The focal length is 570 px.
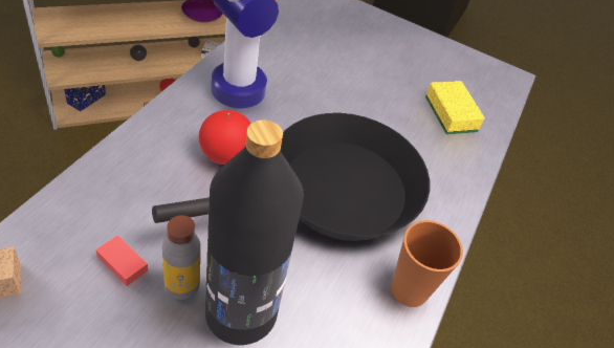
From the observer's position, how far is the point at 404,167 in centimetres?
88.9

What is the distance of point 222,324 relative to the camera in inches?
25.84

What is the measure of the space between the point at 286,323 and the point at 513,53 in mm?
2406

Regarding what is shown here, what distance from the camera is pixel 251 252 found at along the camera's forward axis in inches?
21.19

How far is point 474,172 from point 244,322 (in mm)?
480

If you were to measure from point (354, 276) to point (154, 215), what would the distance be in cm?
27.1

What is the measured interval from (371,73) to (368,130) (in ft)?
0.629

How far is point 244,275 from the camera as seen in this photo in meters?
0.569

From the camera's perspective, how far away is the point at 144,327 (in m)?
0.683

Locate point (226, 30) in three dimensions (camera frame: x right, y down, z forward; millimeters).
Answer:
(-122, -220, 872)

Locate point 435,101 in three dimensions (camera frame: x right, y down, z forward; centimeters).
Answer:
(23.1, -13.1, 100.6)

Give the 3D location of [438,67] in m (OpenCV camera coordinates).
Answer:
(0.262, -0.211, 1.111)

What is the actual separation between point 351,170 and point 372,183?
0.040 meters

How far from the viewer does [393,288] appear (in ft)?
2.466

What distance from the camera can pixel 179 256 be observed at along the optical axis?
64.5cm

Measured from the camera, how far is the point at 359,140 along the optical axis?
92.4 cm

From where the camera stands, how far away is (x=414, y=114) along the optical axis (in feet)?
3.297
